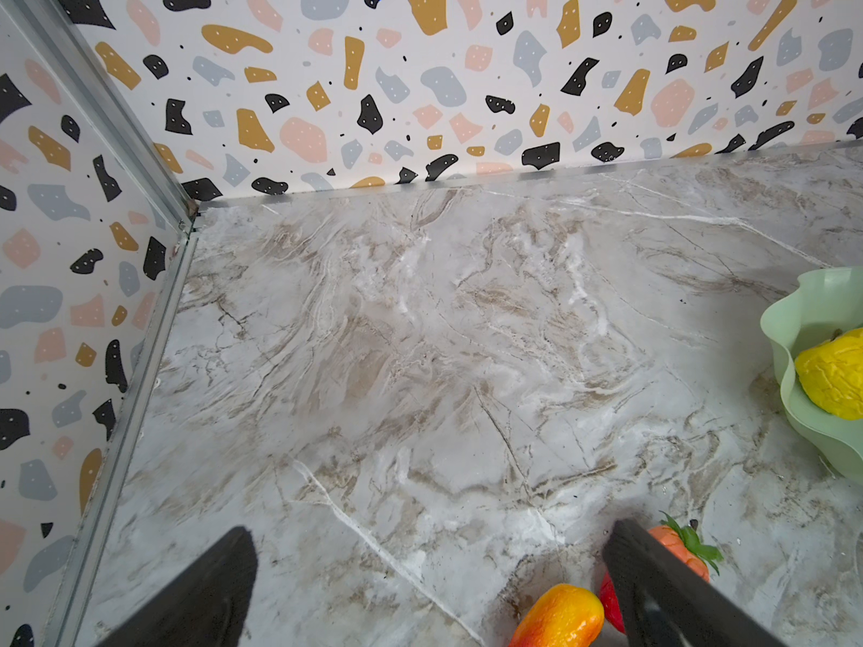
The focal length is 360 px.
the bumpy yellow chunk horizontal side vs hand: Right.
tool tip to the bumpy yellow chunk along axis: 0.185 meters.
